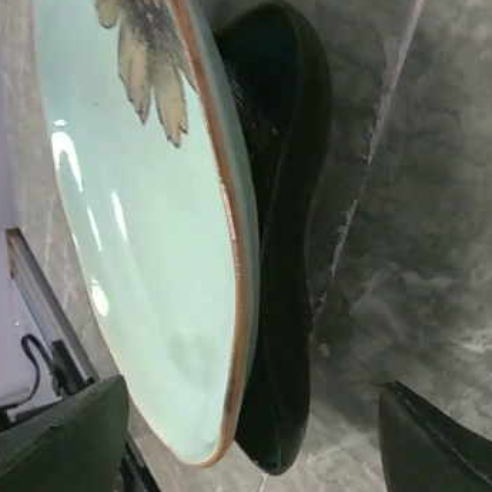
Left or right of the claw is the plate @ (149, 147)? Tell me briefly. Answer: The plate? left.
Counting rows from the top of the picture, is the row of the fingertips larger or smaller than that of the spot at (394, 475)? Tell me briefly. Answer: The row number is smaller for the fingertips.
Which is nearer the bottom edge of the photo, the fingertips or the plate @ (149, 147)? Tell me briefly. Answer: The fingertips are closer to the bottom edge than the plate @ (149, 147).
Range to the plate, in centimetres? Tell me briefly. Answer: Close to 19.7 cm.
